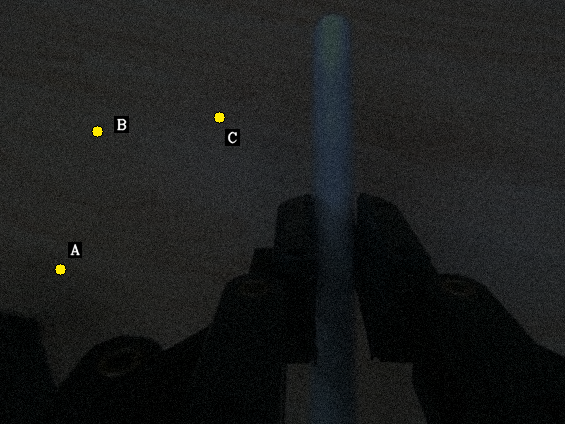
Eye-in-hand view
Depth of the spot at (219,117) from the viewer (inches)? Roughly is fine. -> 7 inches
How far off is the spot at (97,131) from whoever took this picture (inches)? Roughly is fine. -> 7 inches
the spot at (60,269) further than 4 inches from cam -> Yes
